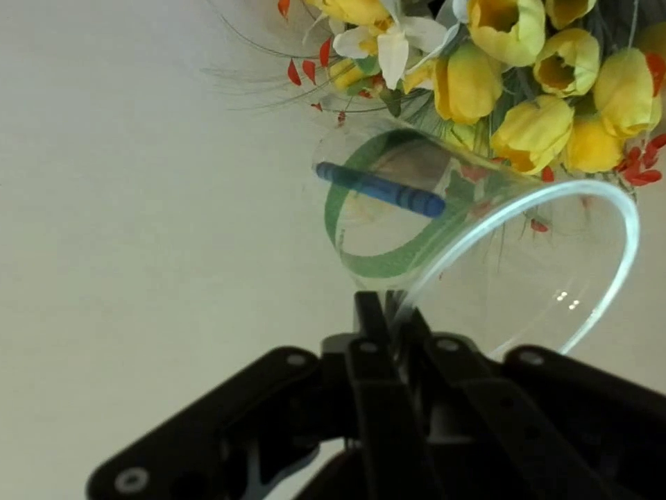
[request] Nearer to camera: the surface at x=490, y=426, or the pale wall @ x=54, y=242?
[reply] surface at x=490, y=426
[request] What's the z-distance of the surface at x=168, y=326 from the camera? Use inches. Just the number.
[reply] 20.6
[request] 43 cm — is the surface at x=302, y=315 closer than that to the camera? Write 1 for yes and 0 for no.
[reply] 0
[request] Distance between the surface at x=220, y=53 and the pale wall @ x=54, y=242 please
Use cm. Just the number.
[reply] 24.4
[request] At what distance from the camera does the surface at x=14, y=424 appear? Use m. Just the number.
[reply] 0.497
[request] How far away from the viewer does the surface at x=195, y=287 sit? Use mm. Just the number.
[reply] 524
